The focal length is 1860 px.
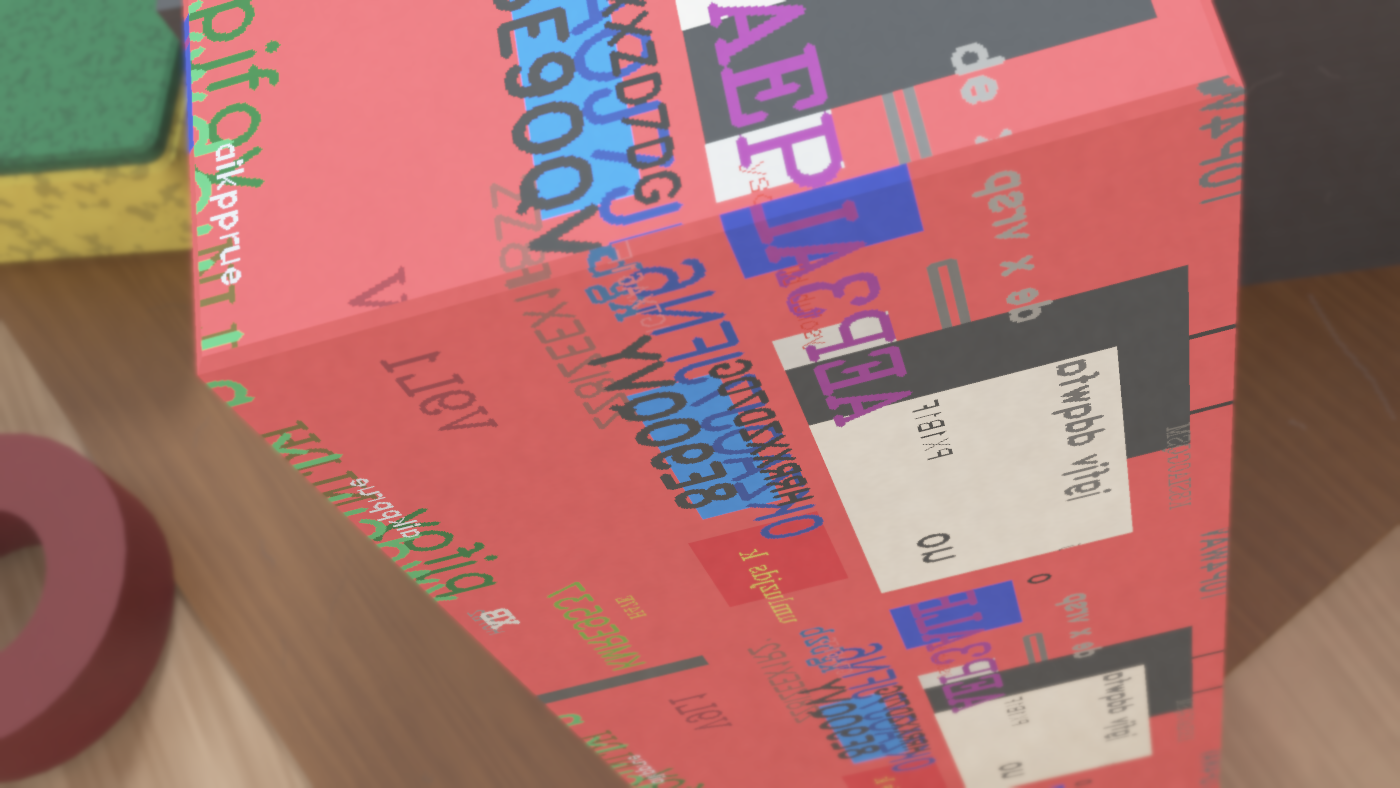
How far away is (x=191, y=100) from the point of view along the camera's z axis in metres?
0.134

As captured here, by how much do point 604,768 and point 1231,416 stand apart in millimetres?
186

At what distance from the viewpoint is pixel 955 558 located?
17.3 centimetres

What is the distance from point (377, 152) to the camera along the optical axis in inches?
5.01

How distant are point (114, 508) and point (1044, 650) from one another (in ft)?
0.673

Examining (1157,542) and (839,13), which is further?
(1157,542)

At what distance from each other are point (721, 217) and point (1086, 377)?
40mm

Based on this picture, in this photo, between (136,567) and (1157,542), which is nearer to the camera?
(1157,542)

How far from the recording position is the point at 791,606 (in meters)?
0.177

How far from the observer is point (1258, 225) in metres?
0.313

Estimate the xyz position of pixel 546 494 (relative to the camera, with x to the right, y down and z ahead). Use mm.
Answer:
(-12, 8, 148)

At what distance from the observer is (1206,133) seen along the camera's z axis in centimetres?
11.8

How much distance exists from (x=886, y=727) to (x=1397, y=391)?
14.6cm

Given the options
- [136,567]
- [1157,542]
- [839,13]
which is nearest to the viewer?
[839,13]

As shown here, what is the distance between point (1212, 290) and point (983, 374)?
0.018 metres

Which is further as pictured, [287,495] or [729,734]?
[287,495]

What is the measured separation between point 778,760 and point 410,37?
0.115 meters

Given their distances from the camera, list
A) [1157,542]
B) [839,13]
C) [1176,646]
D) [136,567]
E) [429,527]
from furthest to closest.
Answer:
[136,567] > [1176,646] > [1157,542] > [429,527] > [839,13]

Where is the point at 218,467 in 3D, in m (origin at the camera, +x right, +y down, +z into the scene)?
(-0.095, 0.014, 0.366)

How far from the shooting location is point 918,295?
13.0 cm

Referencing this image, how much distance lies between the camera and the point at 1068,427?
0.500ft

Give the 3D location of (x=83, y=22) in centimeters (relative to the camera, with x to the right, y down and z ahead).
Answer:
(-12.4, -7.5, 37.5)

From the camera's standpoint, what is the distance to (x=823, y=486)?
6.09 inches
